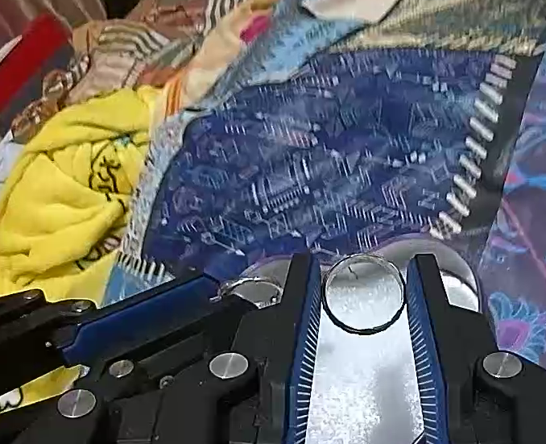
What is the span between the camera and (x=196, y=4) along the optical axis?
939 millimetres

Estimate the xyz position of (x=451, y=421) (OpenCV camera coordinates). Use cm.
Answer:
(2.6, 3.2, 7.0)

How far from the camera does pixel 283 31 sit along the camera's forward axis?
398 millimetres

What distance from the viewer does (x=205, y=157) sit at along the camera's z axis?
30.4 cm

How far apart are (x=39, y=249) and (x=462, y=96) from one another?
412mm

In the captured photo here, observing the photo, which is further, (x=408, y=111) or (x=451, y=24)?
(x=451, y=24)

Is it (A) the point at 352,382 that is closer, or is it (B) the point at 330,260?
(A) the point at 352,382

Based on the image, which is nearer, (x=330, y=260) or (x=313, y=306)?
(x=313, y=306)

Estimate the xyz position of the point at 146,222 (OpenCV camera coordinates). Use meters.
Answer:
(-0.087, 0.002, 0.335)

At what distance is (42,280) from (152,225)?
212mm

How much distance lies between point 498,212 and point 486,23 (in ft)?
0.49

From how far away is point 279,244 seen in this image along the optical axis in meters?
0.25

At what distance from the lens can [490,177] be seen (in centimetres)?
21.1

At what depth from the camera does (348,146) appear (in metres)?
0.26

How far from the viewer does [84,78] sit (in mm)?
866

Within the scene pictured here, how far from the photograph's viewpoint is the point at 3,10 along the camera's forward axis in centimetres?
149.1

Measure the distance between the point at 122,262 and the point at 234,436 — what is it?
311 mm

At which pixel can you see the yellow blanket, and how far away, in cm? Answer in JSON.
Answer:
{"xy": [65, 197], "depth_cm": 48.0}
